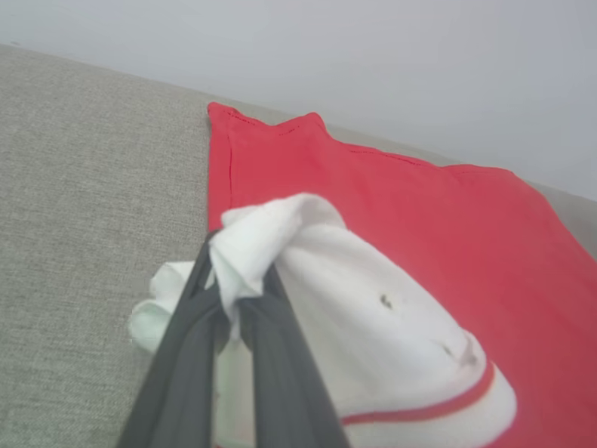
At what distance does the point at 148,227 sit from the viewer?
0.648ft

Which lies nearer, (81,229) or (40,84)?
(81,229)

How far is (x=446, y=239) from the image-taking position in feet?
0.97

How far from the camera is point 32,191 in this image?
18.7cm

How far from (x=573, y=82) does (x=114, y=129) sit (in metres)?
0.67

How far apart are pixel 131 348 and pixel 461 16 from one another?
0.56m

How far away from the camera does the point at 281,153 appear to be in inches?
11.95

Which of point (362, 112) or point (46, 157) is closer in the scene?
point (46, 157)

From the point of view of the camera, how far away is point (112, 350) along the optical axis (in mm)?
147

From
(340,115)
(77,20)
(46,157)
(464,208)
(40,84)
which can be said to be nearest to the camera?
(46,157)

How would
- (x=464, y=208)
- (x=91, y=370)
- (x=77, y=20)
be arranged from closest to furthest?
(x=91, y=370) → (x=464, y=208) → (x=77, y=20)

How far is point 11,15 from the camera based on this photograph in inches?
16.76

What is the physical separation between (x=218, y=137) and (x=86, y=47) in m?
0.34

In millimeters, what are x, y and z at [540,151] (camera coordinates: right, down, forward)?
(414, -125, 680)

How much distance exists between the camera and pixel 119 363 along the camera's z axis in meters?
0.14

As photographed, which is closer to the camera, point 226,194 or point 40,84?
point 226,194

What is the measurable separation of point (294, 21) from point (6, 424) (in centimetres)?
50.6

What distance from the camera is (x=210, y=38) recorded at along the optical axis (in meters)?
0.48

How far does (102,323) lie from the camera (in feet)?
0.50

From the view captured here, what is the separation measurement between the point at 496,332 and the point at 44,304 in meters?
0.25

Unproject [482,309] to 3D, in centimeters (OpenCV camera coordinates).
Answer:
(11.5, 5.4, 25.0)

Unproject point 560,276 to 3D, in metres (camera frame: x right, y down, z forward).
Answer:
(0.205, 0.041, 0.314)

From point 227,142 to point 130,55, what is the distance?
0.31 metres
